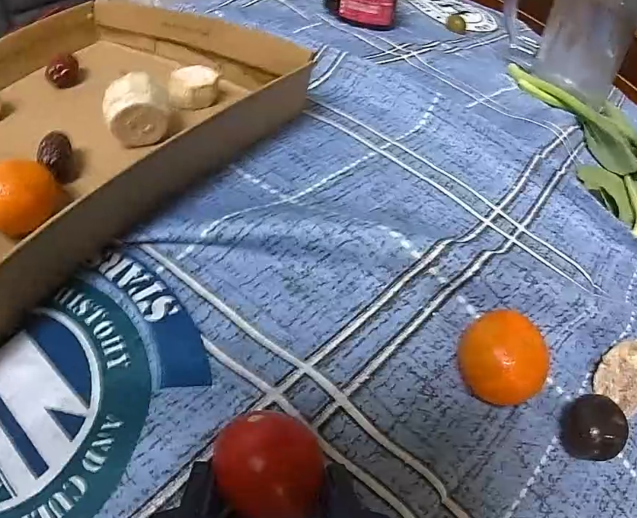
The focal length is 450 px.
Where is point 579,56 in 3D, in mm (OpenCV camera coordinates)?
(238, -197, 329)

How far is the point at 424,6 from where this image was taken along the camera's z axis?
474mm

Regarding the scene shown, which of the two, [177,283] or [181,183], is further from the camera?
[181,183]

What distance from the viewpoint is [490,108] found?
0.31 meters

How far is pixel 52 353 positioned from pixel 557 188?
266mm

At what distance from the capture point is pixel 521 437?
0.14m

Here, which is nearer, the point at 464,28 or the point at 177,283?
the point at 177,283

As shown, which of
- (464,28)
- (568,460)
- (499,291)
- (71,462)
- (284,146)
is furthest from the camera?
(464,28)

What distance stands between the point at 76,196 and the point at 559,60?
1.329 ft

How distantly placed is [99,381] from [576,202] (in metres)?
0.26

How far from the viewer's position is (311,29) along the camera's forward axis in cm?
35.8

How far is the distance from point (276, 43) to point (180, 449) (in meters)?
0.21

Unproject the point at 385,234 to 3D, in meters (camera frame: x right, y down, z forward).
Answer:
(0.026, -0.010, 0.174)

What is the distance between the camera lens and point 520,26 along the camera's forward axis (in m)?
0.51

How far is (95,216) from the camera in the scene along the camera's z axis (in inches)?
5.84

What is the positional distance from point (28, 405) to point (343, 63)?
27.0 cm

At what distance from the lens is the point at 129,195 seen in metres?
0.16

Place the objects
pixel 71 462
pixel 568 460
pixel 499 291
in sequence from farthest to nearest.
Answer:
pixel 499 291 → pixel 568 460 → pixel 71 462

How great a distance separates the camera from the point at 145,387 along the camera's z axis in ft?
0.43

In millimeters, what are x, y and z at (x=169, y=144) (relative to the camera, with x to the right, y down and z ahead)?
(-55, -46, 163)

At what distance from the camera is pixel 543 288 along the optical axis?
0.556 feet

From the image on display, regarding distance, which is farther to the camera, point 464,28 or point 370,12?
point 464,28

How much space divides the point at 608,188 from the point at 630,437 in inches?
7.39
